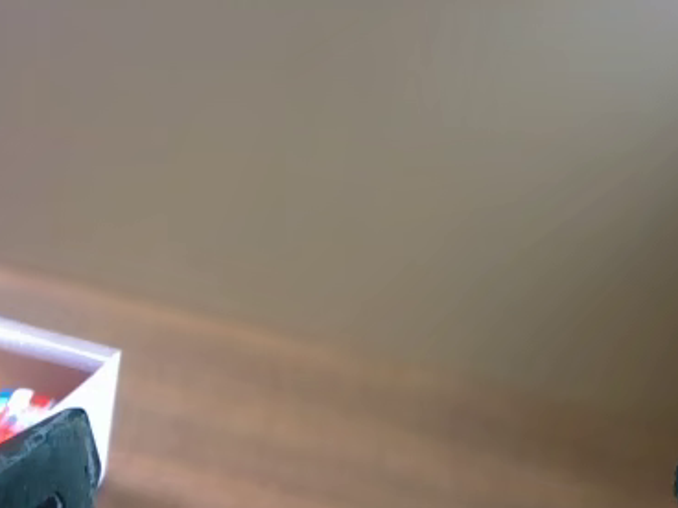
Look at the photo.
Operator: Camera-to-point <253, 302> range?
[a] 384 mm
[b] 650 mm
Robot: b
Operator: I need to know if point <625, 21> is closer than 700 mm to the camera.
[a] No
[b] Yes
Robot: b
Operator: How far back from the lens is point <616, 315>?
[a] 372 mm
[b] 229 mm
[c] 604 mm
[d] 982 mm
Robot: c
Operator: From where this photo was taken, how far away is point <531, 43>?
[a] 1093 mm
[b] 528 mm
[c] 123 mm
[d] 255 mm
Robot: b
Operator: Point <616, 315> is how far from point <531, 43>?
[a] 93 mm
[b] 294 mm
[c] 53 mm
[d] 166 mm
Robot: b
